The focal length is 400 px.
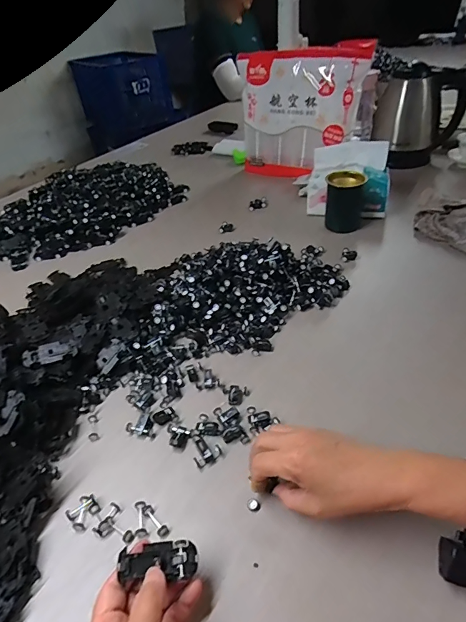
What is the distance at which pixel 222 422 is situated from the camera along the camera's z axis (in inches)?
18.46

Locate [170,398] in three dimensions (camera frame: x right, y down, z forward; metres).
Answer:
(-0.079, 0.111, 0.504)

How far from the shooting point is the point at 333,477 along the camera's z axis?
13.32 inches

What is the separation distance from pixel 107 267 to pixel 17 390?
0.343 meters

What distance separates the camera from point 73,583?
1.187 feet

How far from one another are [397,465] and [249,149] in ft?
3.094

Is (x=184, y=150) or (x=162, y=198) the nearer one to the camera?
(x=162, y=198)

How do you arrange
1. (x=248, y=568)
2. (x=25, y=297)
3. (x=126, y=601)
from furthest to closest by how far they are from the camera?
(x=25, y=297), (x=248, y=568), (x=126, y=601)

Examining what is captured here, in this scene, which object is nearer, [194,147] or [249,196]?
[249,196]

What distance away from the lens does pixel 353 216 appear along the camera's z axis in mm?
792

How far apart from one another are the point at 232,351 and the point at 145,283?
0.649 feet

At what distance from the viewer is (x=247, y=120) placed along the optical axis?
1020 mm

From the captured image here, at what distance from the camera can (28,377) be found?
493 millimetres

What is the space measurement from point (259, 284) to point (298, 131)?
0.548 m

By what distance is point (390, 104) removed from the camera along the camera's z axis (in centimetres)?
104.0

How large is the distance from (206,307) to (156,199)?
454 millimetres

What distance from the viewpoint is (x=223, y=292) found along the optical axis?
2.056 feet

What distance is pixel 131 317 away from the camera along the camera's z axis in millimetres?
589

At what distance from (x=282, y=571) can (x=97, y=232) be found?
70.8 centimetres

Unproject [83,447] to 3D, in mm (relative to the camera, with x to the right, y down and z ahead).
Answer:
(-174, 159, 467)

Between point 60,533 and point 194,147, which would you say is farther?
point 194,147

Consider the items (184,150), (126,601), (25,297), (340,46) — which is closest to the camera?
(126,601)

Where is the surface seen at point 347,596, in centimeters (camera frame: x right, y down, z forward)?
(9.8, 24.3, 33.9)
